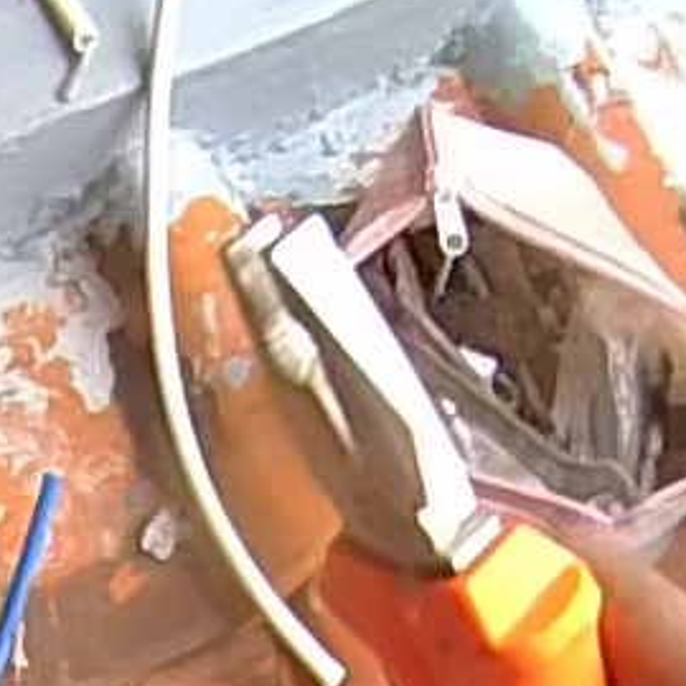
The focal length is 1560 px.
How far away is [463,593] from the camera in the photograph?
258 mm

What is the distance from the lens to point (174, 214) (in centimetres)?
63.0

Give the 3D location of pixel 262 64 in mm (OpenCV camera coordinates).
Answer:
(-34, -117, 651)

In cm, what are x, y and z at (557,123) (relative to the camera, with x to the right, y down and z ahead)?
(9.2, -9.4, 67.0)

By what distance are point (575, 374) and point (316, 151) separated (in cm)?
16.3

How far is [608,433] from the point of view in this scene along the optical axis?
0.597 metres

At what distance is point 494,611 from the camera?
25.8cm

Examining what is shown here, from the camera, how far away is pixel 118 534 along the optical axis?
2.025ft

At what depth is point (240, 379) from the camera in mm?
611

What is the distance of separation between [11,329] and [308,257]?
42.4cm

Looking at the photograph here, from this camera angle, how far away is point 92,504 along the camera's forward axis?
24.47 inches

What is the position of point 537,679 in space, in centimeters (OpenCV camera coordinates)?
(3.2, 5.5, 25.7)

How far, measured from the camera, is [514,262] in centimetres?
64.3

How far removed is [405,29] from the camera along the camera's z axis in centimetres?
69.0
